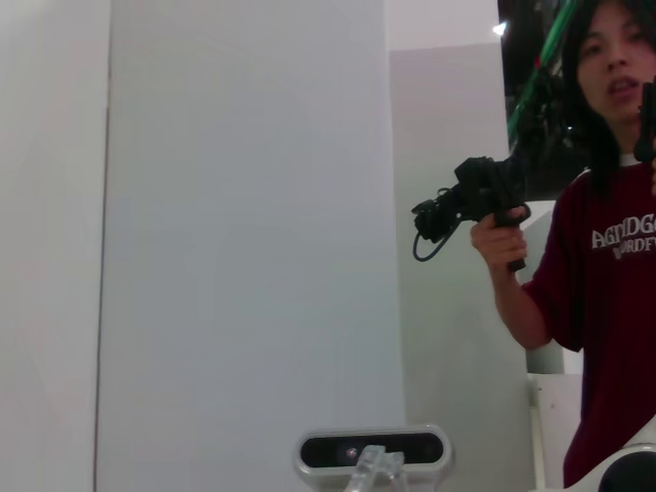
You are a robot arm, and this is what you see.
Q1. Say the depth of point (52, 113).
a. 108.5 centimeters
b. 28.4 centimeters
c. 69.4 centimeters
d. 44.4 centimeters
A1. c. 69.4 centimeters

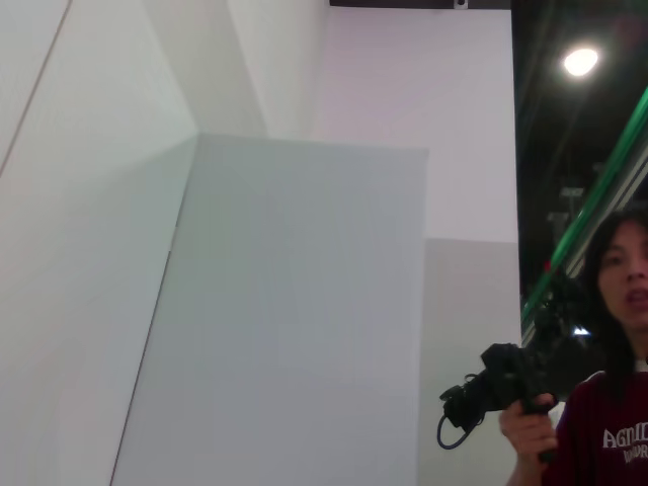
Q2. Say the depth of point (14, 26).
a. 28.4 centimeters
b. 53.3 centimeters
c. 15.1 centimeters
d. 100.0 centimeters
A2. b. 53.3 centimeters

